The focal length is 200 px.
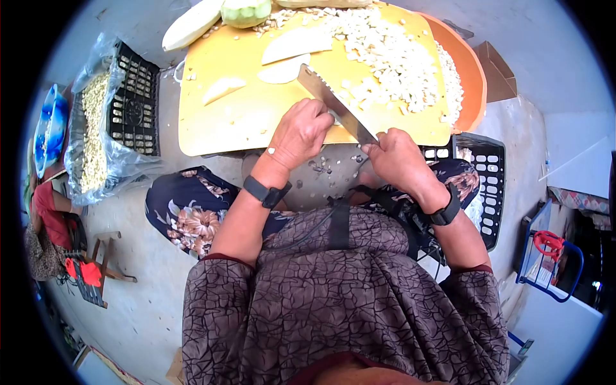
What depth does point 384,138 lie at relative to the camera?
0.806 ft

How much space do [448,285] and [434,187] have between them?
0.516ft

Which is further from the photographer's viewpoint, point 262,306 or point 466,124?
point 466,124

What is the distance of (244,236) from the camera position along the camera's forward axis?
27.5 cm

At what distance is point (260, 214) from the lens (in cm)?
29.6

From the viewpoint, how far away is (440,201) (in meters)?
0.216

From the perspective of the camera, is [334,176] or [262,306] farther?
[334,176]

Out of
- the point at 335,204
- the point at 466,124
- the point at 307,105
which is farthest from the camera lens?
the point at 466,124

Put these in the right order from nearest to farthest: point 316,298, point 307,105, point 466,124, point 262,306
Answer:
point 262,306
point 316,298
point 307,105
point 466,124

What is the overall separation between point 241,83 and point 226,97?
0.037 metres

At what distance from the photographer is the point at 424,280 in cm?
24.0

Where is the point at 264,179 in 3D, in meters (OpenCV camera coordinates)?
(-0.090, -0.025, 0.290)

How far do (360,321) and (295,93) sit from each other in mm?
361

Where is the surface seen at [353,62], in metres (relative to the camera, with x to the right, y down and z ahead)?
(0.059, -0.269, 0.327)

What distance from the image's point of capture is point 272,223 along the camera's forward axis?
14.83 inches

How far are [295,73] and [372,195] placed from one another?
0.321 meters

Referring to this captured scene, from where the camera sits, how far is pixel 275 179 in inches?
11.63

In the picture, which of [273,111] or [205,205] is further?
[273,111]

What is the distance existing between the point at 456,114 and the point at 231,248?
2.768ft

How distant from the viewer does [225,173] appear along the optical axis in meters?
0.604

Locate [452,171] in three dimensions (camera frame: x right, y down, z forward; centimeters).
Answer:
(29.3, -5.6, 38.2)

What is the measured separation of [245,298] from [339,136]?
30.8cm

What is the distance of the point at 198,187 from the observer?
0.957 ft
